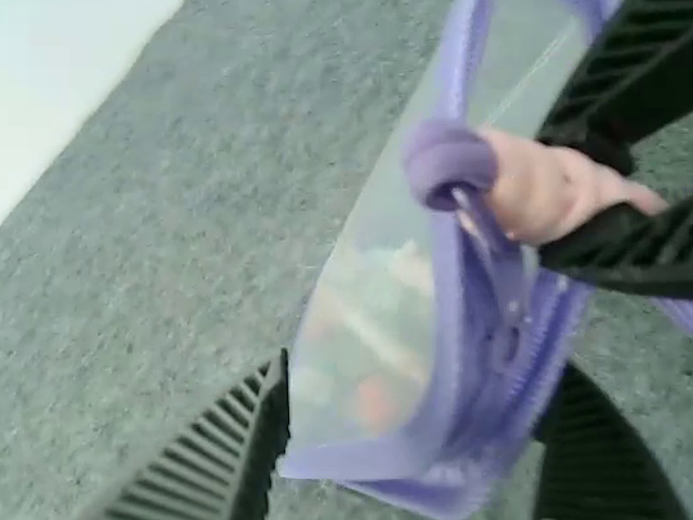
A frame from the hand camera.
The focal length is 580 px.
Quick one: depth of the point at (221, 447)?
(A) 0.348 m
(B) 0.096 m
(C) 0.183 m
B
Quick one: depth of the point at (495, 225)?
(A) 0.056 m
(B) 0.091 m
B
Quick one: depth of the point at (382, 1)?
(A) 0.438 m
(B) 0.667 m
A
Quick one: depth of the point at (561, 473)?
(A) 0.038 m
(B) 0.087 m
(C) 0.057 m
B
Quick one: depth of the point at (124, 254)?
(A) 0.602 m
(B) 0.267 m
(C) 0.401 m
C
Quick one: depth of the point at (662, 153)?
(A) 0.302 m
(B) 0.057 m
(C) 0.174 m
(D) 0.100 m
A
